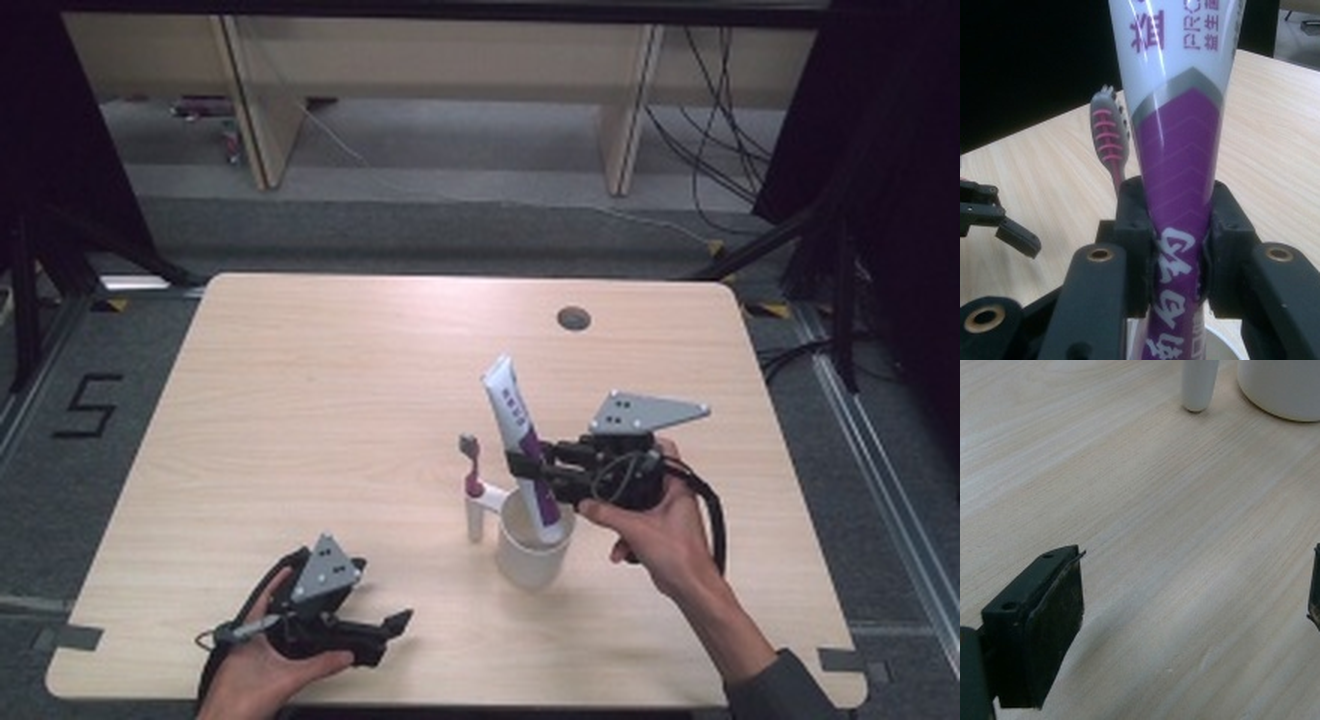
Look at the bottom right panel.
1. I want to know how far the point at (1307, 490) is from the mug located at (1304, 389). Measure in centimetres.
5.5 centimetres.
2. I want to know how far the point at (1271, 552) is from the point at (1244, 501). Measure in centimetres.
2.9 centimetres.
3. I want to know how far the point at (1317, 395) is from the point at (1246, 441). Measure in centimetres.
4.4 centimetres.
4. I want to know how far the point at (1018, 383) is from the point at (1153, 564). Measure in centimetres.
14.1 centimetres.
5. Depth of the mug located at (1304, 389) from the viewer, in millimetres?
161 millimetres.
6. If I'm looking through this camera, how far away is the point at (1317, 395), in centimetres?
16.2 centimetres.
